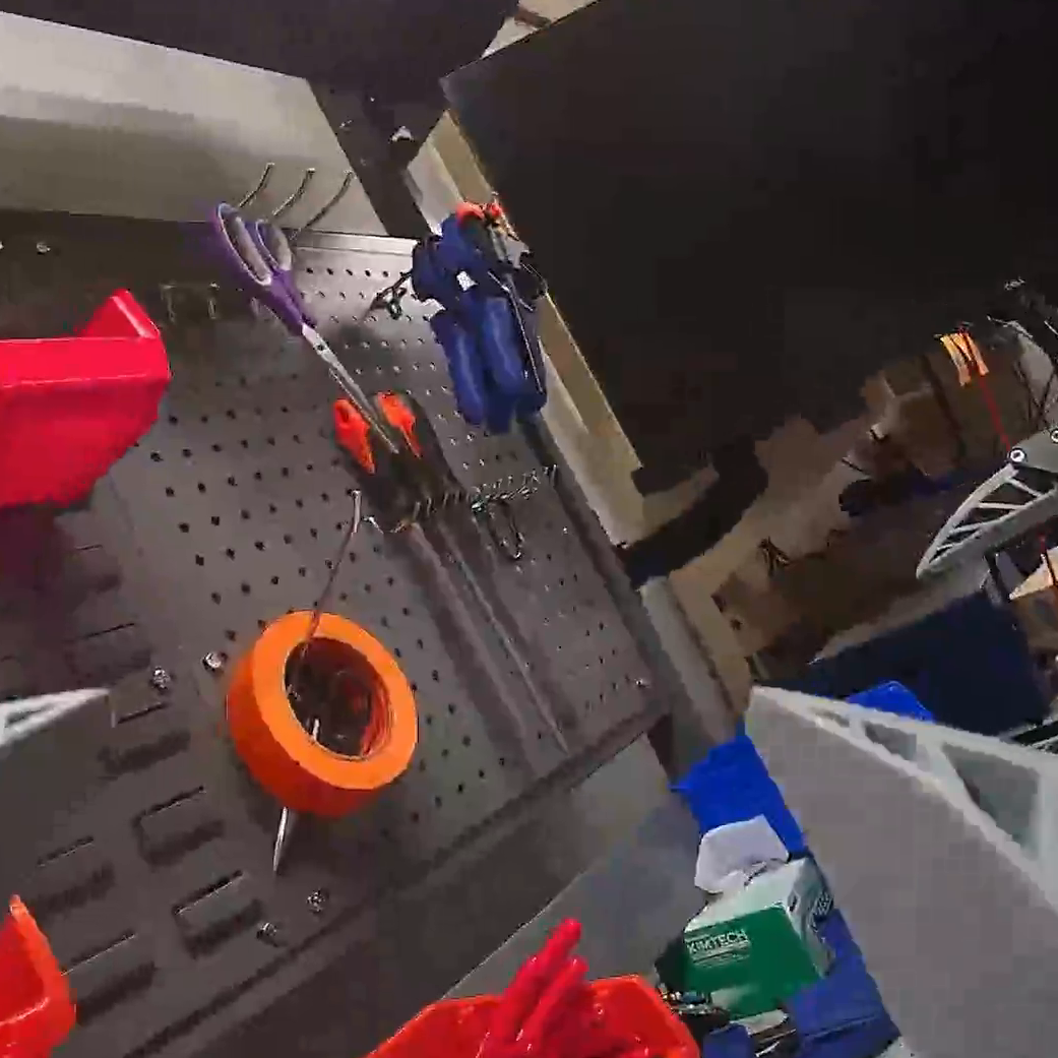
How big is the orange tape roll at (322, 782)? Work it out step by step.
Physical span ≈ 11.3 cm
Edge pixels: (260, 634), (379, 790)
Apparent span = √((379 − 260)² + (790 − 634)²) = 196 px
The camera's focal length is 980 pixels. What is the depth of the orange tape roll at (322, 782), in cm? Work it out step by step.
Distance from the camera = focal length × physical span / apparent span = 980 × 11.3 / 196 = 56.5 cm
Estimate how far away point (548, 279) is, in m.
0.744
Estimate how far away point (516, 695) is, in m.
0.757
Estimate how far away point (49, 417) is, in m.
0.459
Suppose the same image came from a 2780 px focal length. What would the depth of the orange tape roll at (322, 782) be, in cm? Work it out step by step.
Distance from the camera = focal length × physical span / apparent span = 2780 × 11.3 / 196 = 160.3 cm
